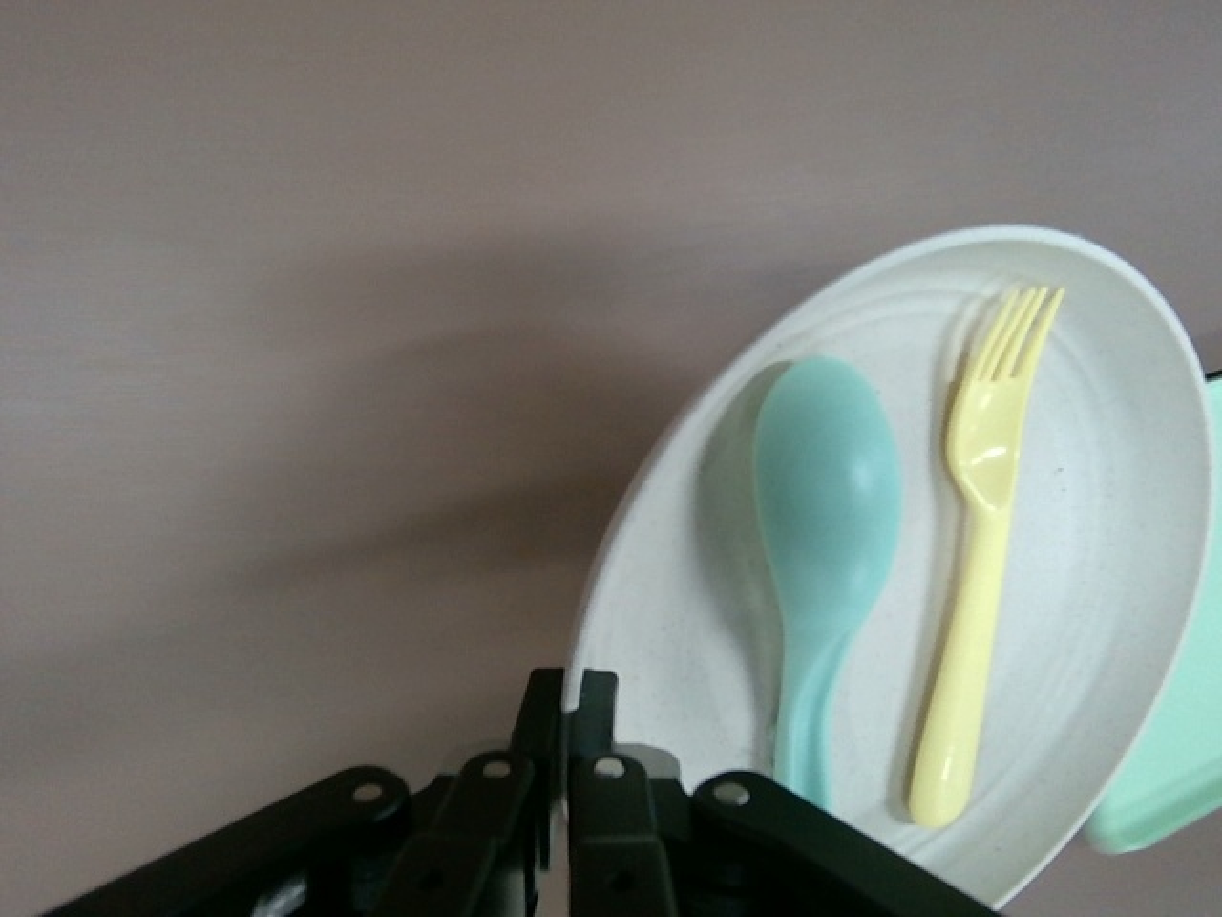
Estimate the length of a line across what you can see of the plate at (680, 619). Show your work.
Actual size: about 14.1 cm
Edges: (832, 744), (1032, 228)
Apparent size = sqrt((1032 - 832)^2 + (744 - 228)^2) = 553 px
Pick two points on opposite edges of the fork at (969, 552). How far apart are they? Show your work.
Actual size: about 15.2 cm
Edges: (919, 825), (1018, 291)
Apparent size = sqrt((1018 - 919)^2 + (825 - 291)^2) = 543 px
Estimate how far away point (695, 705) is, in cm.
17.9
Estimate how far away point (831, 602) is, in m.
0.17
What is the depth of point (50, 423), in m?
0.21
